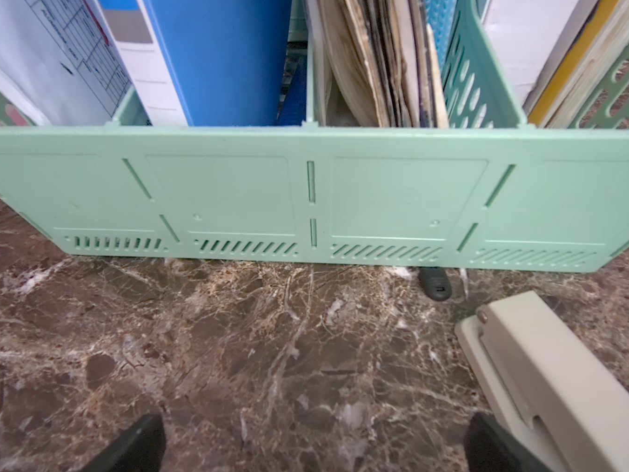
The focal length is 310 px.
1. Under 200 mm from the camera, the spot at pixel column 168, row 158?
yes
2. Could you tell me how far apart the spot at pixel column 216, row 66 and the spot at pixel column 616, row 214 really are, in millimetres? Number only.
190
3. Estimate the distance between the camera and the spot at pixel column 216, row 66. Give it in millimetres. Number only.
139
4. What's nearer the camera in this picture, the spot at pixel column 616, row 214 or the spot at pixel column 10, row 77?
spot at pixel column 10, row 77
